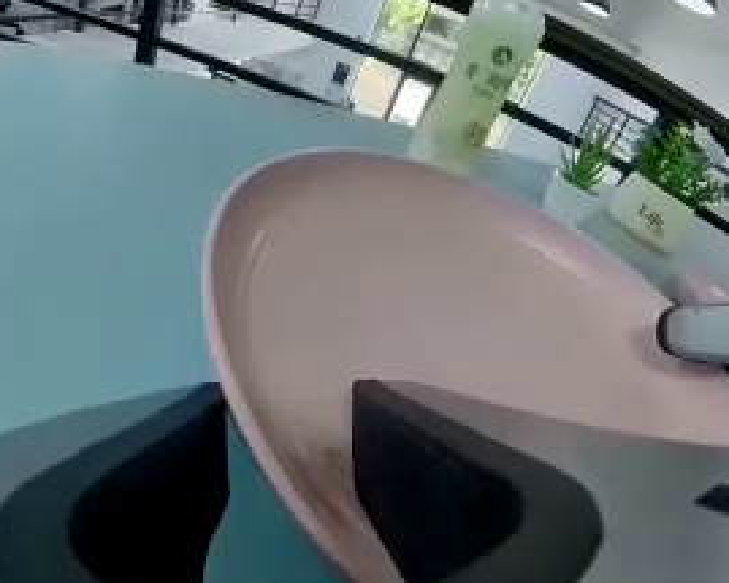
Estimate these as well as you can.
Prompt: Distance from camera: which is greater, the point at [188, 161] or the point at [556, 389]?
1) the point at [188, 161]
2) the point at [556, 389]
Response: 1

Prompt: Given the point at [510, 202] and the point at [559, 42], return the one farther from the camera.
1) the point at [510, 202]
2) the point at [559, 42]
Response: 2

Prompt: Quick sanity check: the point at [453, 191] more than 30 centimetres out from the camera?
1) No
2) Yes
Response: 1

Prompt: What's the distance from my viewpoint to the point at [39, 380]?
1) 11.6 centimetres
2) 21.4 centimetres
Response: 1

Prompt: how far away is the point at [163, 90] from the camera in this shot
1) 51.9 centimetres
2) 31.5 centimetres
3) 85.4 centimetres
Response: 2

